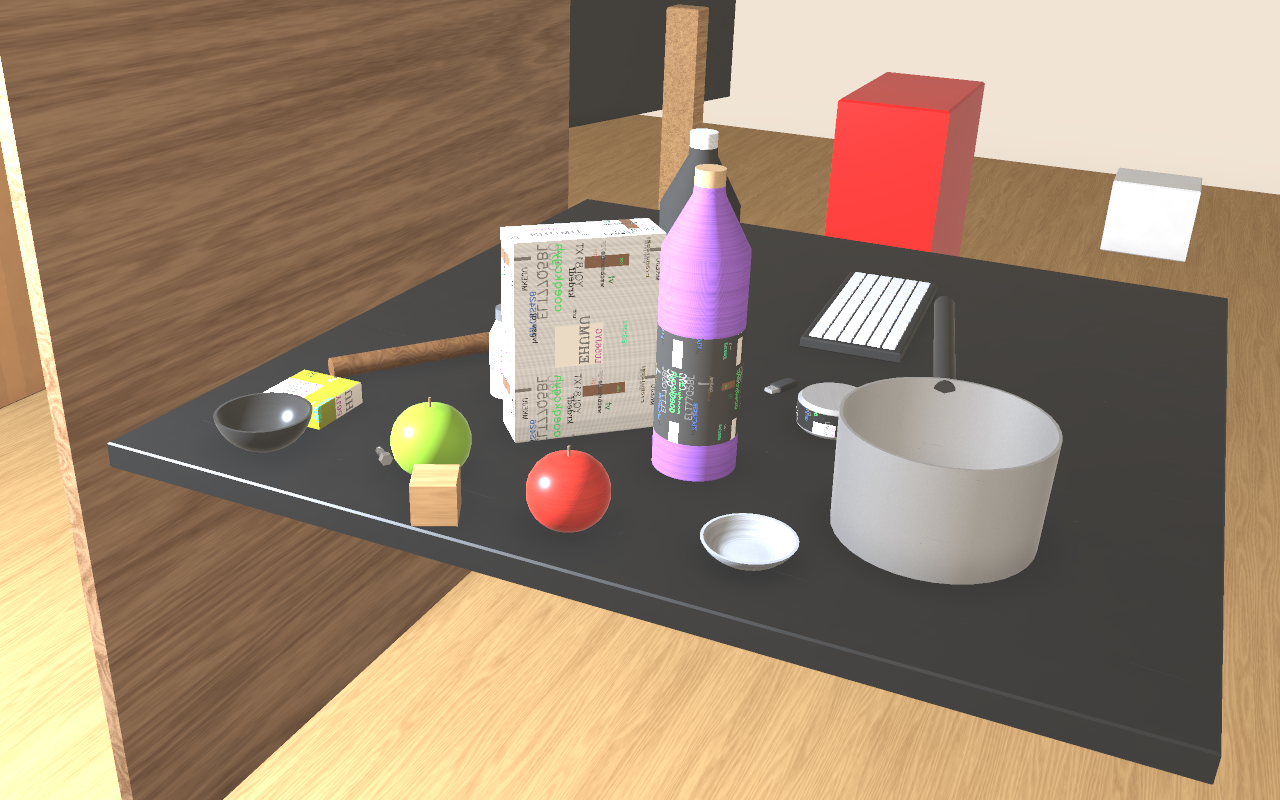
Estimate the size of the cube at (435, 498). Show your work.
Real span ≈ 5.7 cm
Edges: (435, 464), (435, 525)
Span in pixels = 525 - 464 = 61 px
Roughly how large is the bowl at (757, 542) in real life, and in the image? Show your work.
Real span ≈ 8.7 cm
Edges: (702, 542), (798, 542)
Span in pixels = 798 - 702 = 96 px
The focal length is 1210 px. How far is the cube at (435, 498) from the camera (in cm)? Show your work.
Distance = focal length × real span / span in pixels = 1210 × 5.7 / 61 = 113.1 cm
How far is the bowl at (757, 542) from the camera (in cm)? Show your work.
Distance = focal length × real span / span in pixels = 1210 × 8.7 / 96 = 109.7 cm
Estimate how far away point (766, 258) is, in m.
1.915
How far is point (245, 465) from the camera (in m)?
1.229
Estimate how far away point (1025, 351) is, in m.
1.590
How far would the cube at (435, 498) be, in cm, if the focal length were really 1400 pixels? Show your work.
Distance = focal length × real span / span in pixels = 1400 × 5.7 / 61 = 130.8 cm
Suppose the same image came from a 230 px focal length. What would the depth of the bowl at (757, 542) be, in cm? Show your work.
Distance = focal length × real span / span in pixels = 230 × 8.7 / 96 = 20.8 cm
